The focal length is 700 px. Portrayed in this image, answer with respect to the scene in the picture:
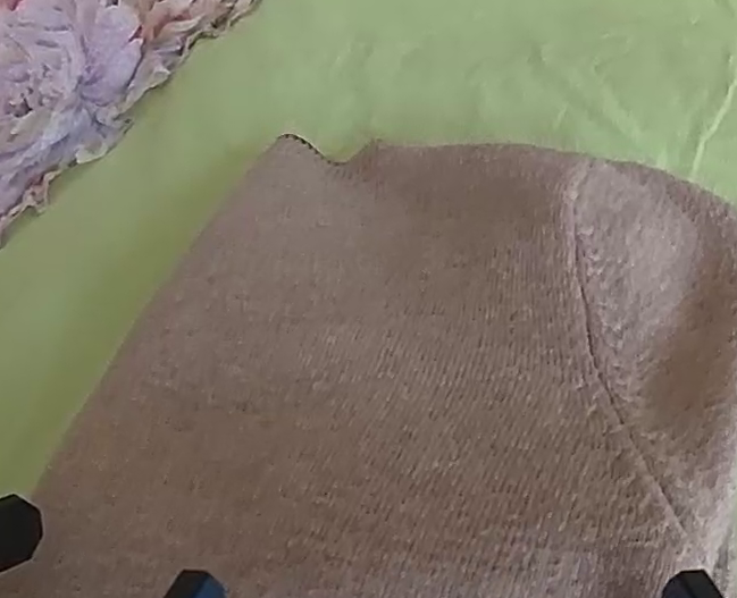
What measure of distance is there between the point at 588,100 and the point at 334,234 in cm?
15.4

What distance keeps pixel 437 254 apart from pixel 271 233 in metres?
0.070

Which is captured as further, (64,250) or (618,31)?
(64,250)

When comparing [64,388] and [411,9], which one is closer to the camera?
[64,388]

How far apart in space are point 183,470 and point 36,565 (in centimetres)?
5.7

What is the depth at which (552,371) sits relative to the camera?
0.582 ft

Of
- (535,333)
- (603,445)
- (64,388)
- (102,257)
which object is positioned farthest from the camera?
(102,257)

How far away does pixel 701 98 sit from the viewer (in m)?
0.294

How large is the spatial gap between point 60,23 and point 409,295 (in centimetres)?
42.7

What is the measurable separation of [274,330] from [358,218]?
67 millimetres

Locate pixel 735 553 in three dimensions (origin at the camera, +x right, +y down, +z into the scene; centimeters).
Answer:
(9.2, 6.2, 14.9)

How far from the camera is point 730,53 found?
11.86 inches

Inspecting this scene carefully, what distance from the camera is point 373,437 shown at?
0.171 meters

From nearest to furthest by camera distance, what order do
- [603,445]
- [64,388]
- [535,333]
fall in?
[603,445], [535,333], [64,388]

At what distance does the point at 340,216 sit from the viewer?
0.267 metres

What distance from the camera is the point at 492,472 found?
0.516ft

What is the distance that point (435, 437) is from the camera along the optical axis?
0.549 ft

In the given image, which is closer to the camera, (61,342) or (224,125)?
(61,342)

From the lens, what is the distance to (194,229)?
1.198 ft

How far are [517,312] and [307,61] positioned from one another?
0.301 meters

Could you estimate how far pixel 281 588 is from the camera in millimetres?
149

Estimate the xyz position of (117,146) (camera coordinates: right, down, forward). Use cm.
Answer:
(-18.4, -11.5, 48.2)

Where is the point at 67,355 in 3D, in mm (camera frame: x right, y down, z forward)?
(-153, 25, 331)
